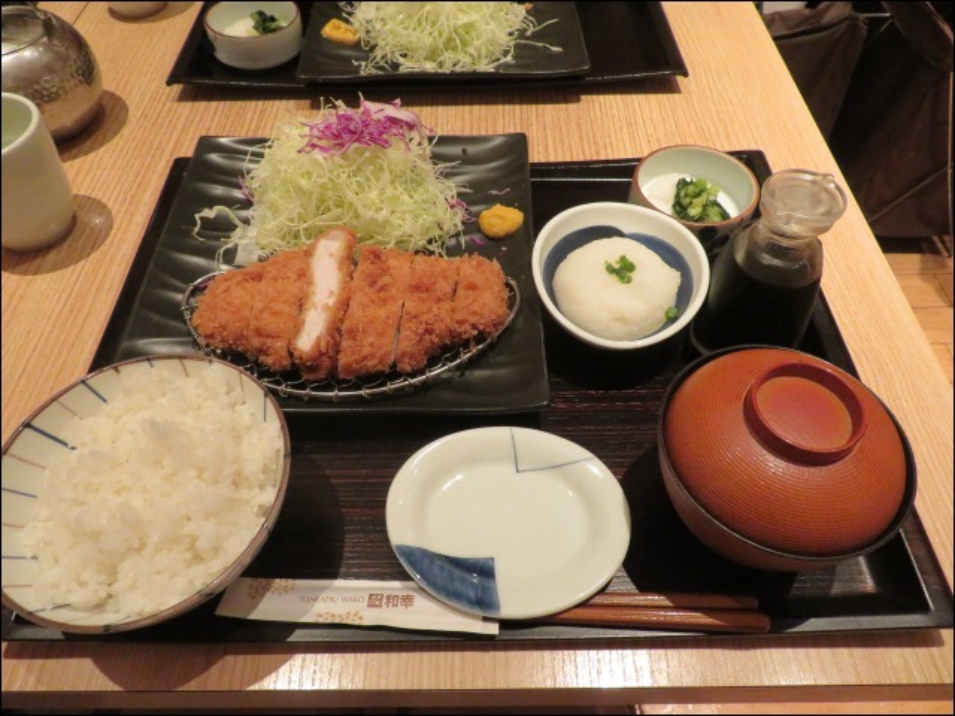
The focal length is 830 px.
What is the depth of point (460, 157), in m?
0.62
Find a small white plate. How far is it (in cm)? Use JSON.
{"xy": [508, 522], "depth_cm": 42.5}
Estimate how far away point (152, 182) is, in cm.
61.4
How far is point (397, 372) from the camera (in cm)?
49.2
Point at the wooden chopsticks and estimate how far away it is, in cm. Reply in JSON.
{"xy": [667, 613], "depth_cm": 39.4}
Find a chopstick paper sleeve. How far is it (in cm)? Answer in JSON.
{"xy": [346, 604], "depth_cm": 39.9}
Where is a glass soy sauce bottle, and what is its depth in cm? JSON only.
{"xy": [770, 266], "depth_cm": 45.6}
